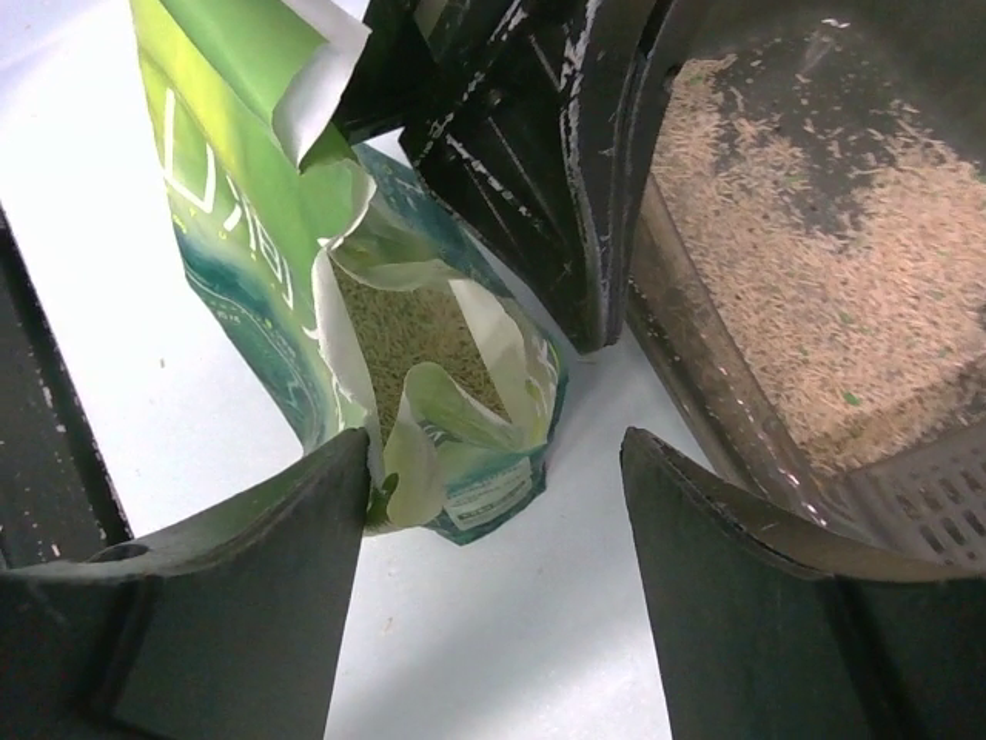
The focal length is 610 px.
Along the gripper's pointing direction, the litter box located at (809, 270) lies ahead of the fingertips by 19.1 centimetres.
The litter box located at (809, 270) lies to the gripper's right.
